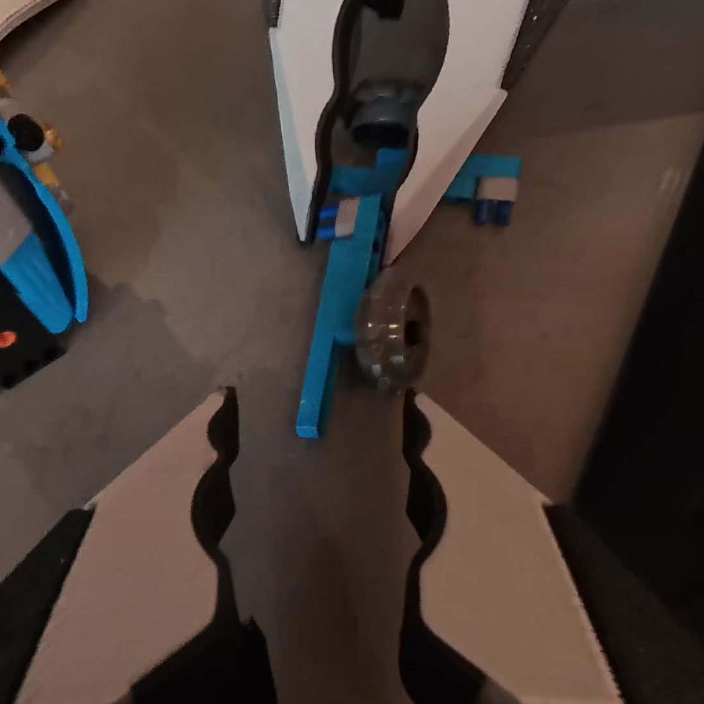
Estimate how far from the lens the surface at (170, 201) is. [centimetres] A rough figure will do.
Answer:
About 22 centimetres
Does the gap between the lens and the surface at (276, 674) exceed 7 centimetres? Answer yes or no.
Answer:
Yes
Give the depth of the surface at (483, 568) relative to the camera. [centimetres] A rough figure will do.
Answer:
About 8 centimetres
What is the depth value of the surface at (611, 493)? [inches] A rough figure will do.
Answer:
About 6 inches
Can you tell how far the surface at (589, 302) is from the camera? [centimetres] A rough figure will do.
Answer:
About 20 centimetres
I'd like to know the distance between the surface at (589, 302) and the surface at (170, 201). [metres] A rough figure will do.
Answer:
About 0.17 metres
